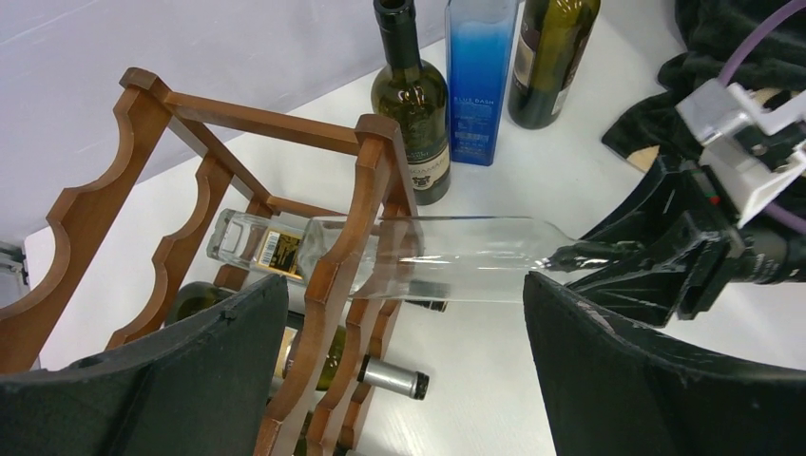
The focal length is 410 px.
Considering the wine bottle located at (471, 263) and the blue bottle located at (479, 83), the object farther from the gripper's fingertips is the blue bottle.
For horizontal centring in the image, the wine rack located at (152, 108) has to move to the right.
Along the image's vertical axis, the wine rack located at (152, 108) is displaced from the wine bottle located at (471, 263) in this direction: up.
